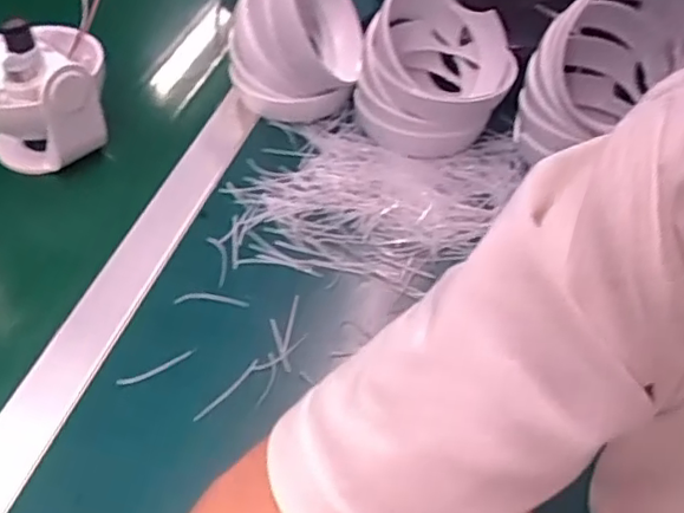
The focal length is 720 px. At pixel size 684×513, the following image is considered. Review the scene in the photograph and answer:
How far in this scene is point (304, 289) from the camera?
51.3 cm

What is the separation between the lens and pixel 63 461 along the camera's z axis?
396 mm

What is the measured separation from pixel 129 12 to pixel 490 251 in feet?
3.078

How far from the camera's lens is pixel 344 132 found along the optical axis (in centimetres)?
65.0

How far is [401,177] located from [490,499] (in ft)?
1.274

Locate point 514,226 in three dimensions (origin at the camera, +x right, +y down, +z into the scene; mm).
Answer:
(54, -9, 230)

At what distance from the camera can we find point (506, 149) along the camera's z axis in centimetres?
64.7

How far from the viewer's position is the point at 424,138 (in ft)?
2.023

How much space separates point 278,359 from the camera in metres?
0.465

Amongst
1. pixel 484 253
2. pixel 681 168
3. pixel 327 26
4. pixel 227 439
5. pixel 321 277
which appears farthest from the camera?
pixel 327 26

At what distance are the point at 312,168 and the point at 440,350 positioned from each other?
39.8cm

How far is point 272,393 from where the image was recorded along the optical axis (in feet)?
1.478

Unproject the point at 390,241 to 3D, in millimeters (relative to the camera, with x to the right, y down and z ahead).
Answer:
(36, -11, 552)

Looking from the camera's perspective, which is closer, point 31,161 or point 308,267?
point 308,267

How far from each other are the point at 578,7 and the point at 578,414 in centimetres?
42.3

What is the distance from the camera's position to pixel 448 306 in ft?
0.742

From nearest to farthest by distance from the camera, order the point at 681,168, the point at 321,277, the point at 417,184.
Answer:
the point at 681,168
the point at 321,277
the point at 417,184

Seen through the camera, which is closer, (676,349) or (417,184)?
(676,349)

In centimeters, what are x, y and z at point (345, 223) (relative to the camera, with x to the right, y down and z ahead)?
(0.2, -2.5, 56.2)

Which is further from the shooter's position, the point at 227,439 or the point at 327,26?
the point at 327,26

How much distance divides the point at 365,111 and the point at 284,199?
12.3 centimetres

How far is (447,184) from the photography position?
59.7cm

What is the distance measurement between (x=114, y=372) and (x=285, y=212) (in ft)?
0.620
